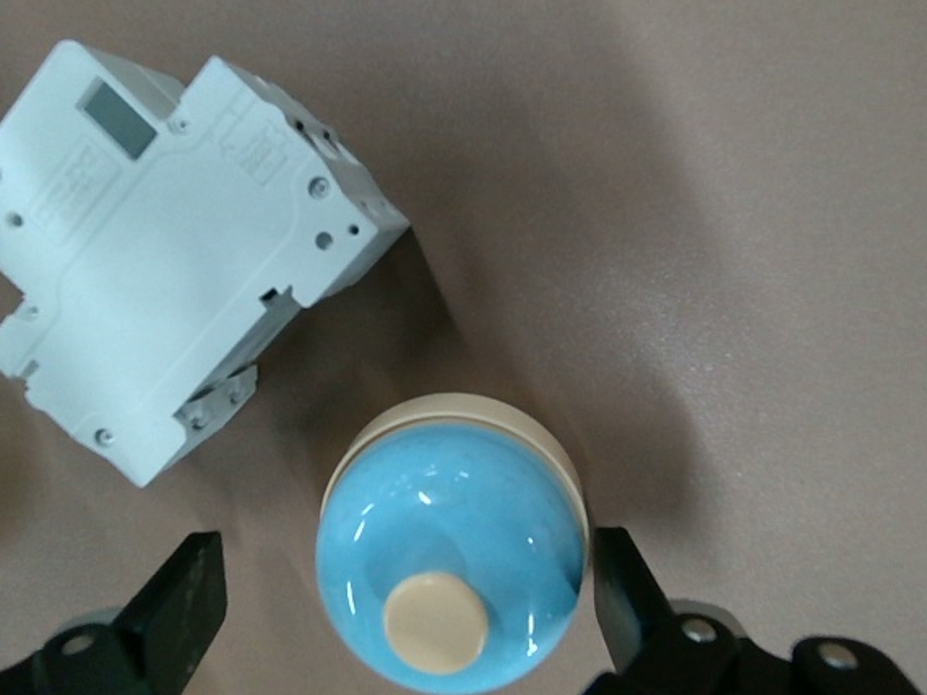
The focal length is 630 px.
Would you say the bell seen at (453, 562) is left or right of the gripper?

Right.

